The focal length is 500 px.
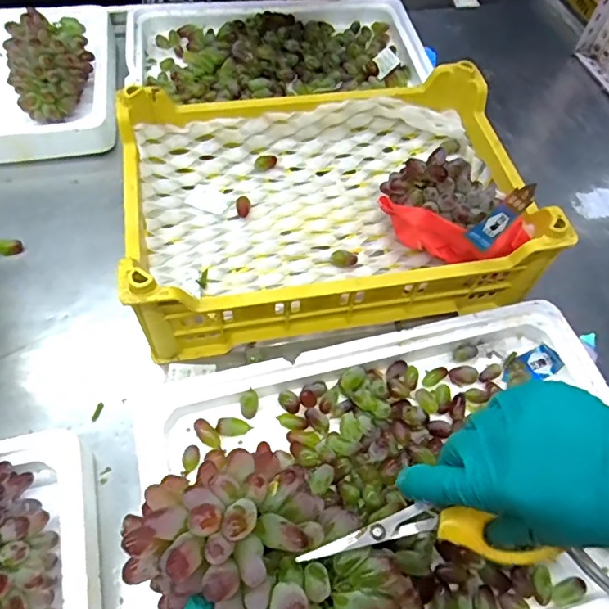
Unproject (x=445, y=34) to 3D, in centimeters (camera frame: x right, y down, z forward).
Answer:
(27.8, -53.2, 98.1)

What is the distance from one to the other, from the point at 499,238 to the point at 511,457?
0.353 m

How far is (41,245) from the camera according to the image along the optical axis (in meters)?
0.643

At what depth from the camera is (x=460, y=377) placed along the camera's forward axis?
54.7 centimetres

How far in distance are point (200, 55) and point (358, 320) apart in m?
0.551

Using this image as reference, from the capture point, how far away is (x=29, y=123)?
2.442ft

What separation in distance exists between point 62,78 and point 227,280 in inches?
16.94

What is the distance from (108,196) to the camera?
688 mm

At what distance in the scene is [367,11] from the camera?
963 millimetres

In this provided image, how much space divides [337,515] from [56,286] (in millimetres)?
465

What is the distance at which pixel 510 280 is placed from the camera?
1.910ft

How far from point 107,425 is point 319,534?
314 mm

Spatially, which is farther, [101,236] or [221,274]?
[101,236]

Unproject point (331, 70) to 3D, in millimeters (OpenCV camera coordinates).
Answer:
(47, -397, 845)

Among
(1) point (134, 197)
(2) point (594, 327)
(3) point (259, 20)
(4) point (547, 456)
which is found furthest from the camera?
(3) point (259, 20)

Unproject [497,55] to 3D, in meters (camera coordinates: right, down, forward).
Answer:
(0.364, -0.471, 0.939)

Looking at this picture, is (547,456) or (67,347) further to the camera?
(67,347)

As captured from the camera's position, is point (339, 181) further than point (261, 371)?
Yes

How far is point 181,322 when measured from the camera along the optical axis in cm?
52.7

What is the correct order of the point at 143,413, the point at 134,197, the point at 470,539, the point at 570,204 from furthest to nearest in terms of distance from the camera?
the point at 570,204, the point at 134,197, the point at 143,413, the point at 470,539

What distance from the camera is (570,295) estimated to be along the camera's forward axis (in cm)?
63.2

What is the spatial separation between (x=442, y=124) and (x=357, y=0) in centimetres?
44.0

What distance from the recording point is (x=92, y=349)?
1.877ft
